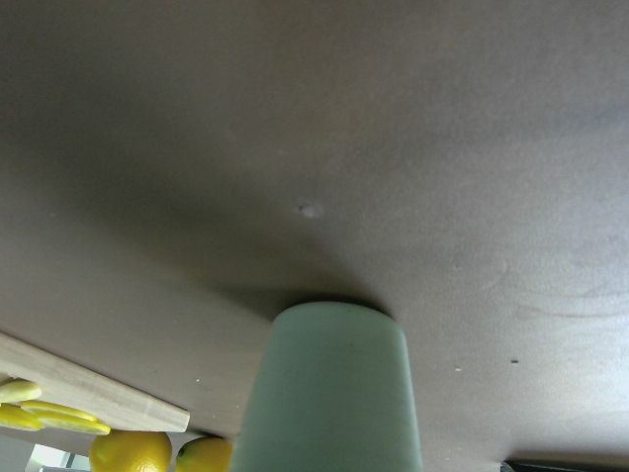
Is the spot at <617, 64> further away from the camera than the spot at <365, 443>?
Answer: nope
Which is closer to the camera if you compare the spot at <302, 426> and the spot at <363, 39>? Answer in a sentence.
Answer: The spot at <363, 39> is in front.
